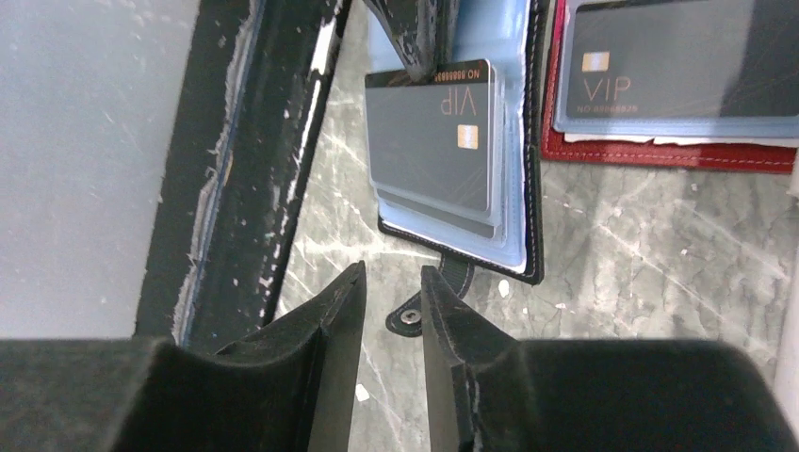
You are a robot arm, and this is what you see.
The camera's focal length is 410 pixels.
Which side should I shove the red-edged wallet at (730, 157) from, right or left, so it slides out of the frame across the more distant side edge?
Right.
Printing this photo line by line beginning at the top, would the dark card at (675, 58) start printing earlier than the red-edged wallet at (730, 157)?
Yes.
